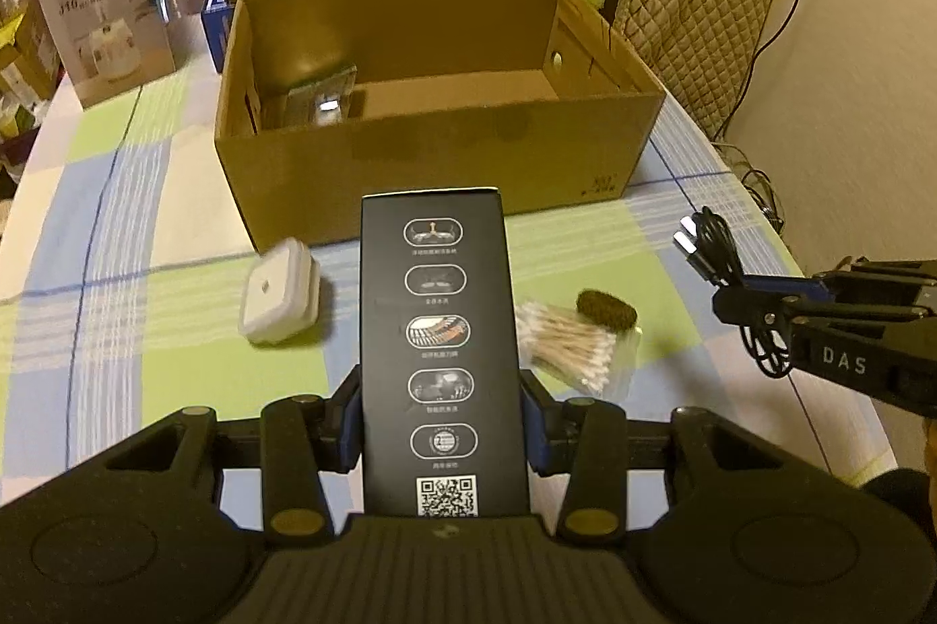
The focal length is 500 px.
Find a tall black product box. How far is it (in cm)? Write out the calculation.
Position in the image: (438, 328)
Opposite edges: (361, 355), (516, 351)
Size in the image = √((516 − 361)² + (355 − 351)²) = 155 px
True size ≈ 3.9 cm
Distance from the camera = focal length × true size ÷ size in the image = 500 × 3.9 ÷ 155 = 12.6 cm
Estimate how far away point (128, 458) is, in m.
0.072
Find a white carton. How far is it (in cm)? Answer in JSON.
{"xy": [104, 16], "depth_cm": 41.4}
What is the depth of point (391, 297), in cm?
13.0
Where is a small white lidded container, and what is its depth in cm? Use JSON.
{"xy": [277, 296], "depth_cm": 32.2}
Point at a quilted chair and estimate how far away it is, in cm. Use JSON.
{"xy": [694, 5], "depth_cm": 75.0}
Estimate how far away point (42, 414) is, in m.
0.289
